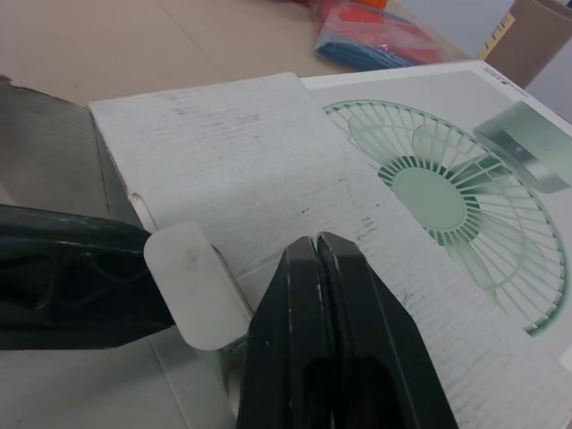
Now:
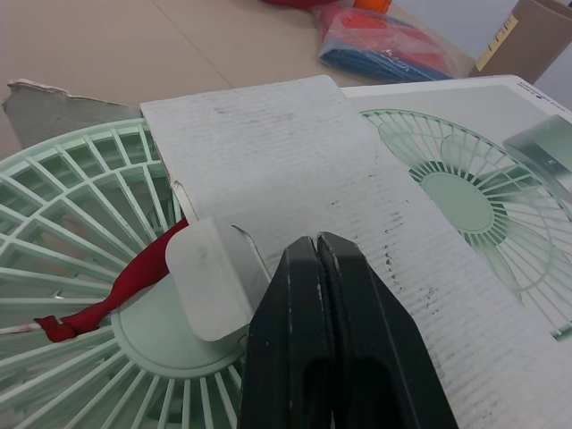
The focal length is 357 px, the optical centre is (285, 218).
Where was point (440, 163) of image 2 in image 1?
[412, 157]
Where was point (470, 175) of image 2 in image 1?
[442, 168]
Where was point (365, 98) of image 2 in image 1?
[334, 91]
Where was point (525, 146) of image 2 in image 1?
[493, 133]
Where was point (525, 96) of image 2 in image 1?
[491, 82]
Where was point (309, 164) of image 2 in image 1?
[278, 167]
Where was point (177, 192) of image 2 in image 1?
[136, 206]
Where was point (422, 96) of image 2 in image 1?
[391, 86]
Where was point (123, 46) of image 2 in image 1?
[74, 36]
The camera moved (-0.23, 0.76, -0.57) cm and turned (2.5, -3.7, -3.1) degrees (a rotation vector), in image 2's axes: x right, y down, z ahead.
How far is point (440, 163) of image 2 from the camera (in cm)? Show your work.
Same point in image 1: (412, 157)
Lens distortion: small
Corrected for the turn = (412, 157) rotated by (-2.5, 3.7, 3.1) degrees = (441, 179)
Parallax in y = 179 - 163 = 16 px
Pixels from centre = 179 - 218 = -39 px
Depth = (focal length * move down - pixels from centre * move ahead) / parallax = (357 * 0.76 - (-39) * (-0.57)) / 16 = (271.32 - 22.23) / 16 = 249.09 / 16 = 15.6 cm
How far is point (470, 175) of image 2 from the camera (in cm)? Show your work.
Same point in image 1: (442, 168)
Lens distortion: small
Corrected for the turn = (442, 168) rotated by (-2.5, 3.7, 3.1) degrees = (472, 192)
Parallax in y = 192 - 175 = 17 px
Pixels from centre = 192 - 218 = -26 px
Depth = (focal length * move down - pixels from centre * move ahead) / parallax = (357 * 0.76 - (-26) * (-0.57)) / 17 = (271.32 - 14.82) / 17 = 256.5 / 17 = 15.1 cm
